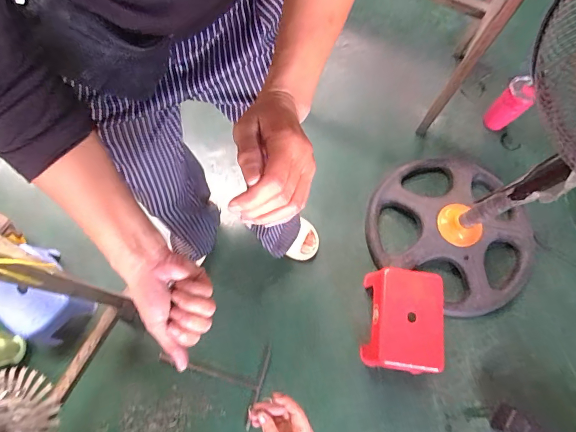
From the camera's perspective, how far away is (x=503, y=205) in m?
0.89

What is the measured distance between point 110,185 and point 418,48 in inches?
60.86

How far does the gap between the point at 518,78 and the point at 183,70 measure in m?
1.11

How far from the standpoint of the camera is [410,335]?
3.075 feet

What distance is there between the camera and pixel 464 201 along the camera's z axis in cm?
115.6

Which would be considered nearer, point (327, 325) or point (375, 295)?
point (375, 295)

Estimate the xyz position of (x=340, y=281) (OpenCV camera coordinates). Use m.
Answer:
(0.161, 0.205, 1.149)

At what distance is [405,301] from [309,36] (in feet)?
2.62

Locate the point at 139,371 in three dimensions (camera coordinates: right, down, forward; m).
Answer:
(-0.420, 0.438, 1.007)

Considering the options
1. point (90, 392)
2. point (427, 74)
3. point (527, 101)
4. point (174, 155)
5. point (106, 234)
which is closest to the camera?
point (106, 234)

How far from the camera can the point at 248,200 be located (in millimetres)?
266

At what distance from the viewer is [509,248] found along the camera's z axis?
1159 mm

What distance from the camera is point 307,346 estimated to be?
1.08 metres

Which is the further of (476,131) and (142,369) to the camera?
(476,131)

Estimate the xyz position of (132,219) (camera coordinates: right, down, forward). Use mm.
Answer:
(-155, 4, 354)

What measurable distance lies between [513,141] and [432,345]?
2.810 feet

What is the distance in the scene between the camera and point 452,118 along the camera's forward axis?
4.609 feet

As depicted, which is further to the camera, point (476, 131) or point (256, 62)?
point (476, 131)

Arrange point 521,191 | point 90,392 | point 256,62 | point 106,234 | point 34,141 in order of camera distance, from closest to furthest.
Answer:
1. point 34,141
2. point 106,234
3. point 256,62
4. point 521,191
5. point 90,392

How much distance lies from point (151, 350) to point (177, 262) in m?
0.79

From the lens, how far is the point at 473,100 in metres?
1.39

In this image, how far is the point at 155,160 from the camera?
61.7 centimetres

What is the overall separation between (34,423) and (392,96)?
58.31 inches
